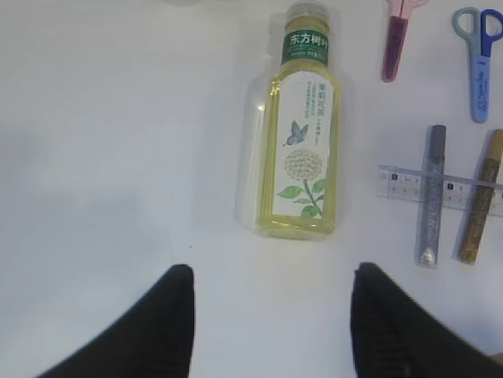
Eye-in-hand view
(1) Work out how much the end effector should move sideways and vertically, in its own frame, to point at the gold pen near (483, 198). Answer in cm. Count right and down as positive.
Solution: (+18.7, +9.2)
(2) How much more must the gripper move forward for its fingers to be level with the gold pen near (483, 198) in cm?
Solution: 27.0
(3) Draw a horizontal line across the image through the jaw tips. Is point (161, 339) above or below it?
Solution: below
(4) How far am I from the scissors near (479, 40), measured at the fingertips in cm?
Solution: 42.7
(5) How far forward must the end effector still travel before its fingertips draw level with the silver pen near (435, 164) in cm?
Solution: 28.7
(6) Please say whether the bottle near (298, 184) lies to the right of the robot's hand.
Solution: yep
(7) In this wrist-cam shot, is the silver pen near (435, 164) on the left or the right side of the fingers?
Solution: right
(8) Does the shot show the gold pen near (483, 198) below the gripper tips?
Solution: nope
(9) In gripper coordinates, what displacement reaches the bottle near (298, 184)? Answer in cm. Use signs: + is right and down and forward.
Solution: (+2.1, +5.6, +21.3)
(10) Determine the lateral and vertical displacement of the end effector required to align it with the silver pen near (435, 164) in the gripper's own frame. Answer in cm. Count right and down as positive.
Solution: (+14.8, +6.6)
